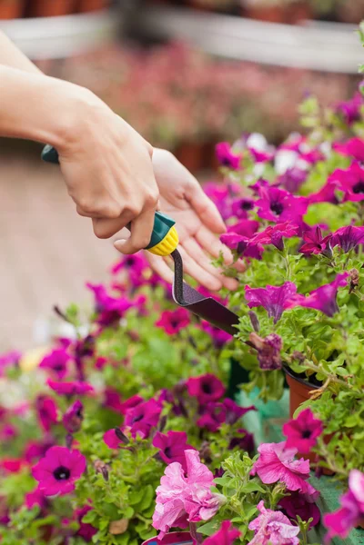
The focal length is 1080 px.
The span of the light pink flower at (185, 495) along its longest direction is 2.8 in.
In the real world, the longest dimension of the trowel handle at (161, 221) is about 5.5 in.
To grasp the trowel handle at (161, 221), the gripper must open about 1.1 in.
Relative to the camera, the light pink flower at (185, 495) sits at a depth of 34.0 in.
